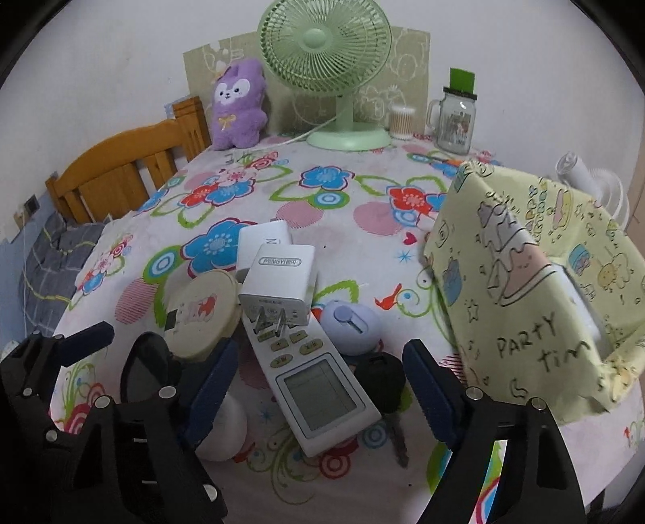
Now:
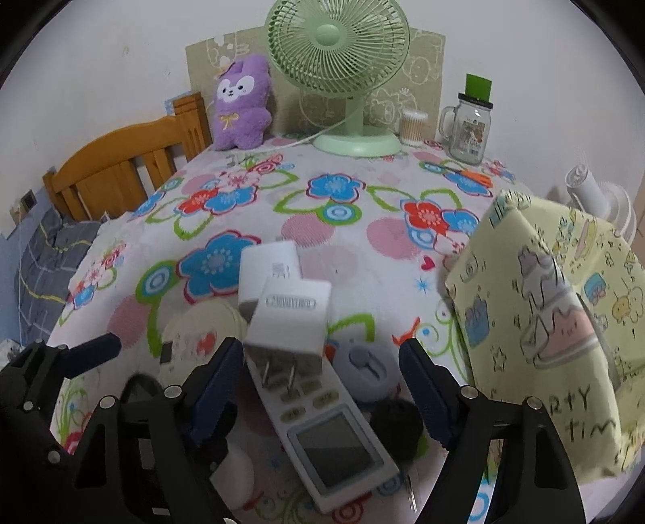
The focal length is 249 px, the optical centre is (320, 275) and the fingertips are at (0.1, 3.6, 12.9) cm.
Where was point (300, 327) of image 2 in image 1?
[287, 281]
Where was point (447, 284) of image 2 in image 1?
[425, 253]
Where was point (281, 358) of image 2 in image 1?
[271, 309]
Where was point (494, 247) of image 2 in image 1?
[459, 209]
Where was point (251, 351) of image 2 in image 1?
[245, 306]
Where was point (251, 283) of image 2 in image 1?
[247, 255]
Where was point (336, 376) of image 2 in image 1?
[321, 329]
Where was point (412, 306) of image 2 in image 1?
[394, 274]
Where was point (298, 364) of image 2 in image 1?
[285, 315]
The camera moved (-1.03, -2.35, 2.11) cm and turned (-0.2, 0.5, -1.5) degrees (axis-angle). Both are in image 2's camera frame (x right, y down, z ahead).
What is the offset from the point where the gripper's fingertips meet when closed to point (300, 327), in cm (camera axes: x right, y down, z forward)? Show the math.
Match in image 1: (287, 281)
Lens distortion: small
Without the rotation = (287, 281) rotated by (0.2, -0.5, 1.5) degrees = (285, 279)
Parallax in y = 279 - 327 = -48 px
Pixels from centre = 279 - 275 = 4 px
Depth = (focal length × move down - pixels from centre × move ahead) / parallax = (249 × (-2.35) - 4 × 2.11) / (-48) = (-585.15 - 8.44) / (-48) = -593.59 / (-48) = 12.4 cm
Right of the camera = (x - centre x) × depth / focal length = (300 - 320) × 12.4 / 249 = -1.0 cm
Down from the camera = (y - centre y) × depth / focal length = (327 - 275) × 12.4 / 249 = 2.6 cm
From the fingertips = (right, down, depth) - fingertips = (-1.0, 2.6, 12.4) - (0.1, 3.6, 12.9) = (-1.1, -1.0, -0.5) cm
Between the fingers? maybe
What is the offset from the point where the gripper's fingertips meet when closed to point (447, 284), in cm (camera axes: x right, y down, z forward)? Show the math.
Match in image 1: (425, 253)
Lens distortion: too large to triangulate
Depth by eye ≈ 17.0 cm
Right of the camera ≈ 9.5 cm
Down from the camera ≈ 0.7 cm
From the fingertips = (right, down, depth) - fingertips = (9.5, 0.7, 17.0) - (0.1, 3.6, 12.9) = (9.4, -2.9, 4.1) cm
Between the fingers? no
